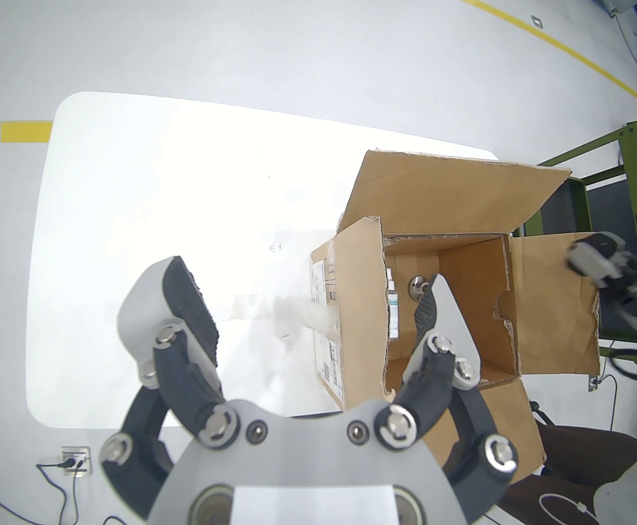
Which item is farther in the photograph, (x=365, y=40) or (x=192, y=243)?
(x=365, y=40)

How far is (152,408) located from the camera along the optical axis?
7.7 centimetres

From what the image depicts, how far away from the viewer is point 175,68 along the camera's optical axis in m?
1.019

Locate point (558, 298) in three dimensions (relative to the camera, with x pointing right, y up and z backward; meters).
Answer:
(0.394, -0.054, -0.350)

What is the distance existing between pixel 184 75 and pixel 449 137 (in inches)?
56.27

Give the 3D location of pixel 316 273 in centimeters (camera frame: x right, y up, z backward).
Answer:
(1.0, -1.5, -40.3)

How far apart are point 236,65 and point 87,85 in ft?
2.168

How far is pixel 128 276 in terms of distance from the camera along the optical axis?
0.393 meters

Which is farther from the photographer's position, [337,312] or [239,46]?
[239,46]

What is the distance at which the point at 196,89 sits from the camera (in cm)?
103.6

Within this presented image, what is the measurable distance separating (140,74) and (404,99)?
133.1 cm

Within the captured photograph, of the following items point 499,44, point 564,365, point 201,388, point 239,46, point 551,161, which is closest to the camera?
point 201,388

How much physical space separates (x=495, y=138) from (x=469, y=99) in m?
0.299

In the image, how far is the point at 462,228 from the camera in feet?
1.132

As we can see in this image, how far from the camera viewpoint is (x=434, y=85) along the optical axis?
1353 millimetres

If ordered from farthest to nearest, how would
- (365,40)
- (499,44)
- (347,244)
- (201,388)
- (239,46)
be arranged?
(499,44) → (365,40) → (239,46) → (347,244) → (201,388)

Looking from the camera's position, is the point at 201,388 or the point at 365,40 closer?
the point at 201,388

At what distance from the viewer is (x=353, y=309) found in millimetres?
244

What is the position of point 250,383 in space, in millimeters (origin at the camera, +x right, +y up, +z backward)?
(-108, -215, -424)

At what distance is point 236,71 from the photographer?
3.553 feet

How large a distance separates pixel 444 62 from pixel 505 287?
5.670 ft

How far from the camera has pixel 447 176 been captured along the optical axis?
259mm

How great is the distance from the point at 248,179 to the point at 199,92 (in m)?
0.934
